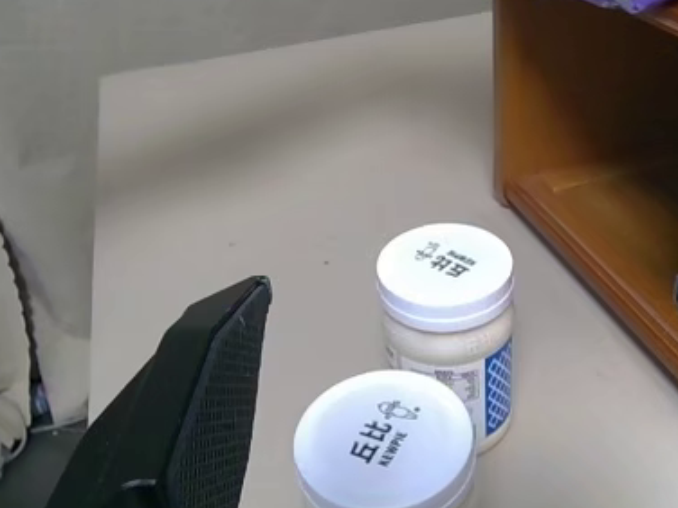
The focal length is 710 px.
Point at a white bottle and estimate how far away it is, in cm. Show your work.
Location: (442, 274)
Opposite edges: (384, 337), (511, 337)
Apparent size = 511 - 384 = 127 px
Real size ≈ 4.6 cm
Depth = focal length * real size / apparent size = 710 * 4.6 / 127 = 25.7 cm
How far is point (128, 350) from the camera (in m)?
0.36
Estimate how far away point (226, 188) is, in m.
0.49
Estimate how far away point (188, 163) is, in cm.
52.8
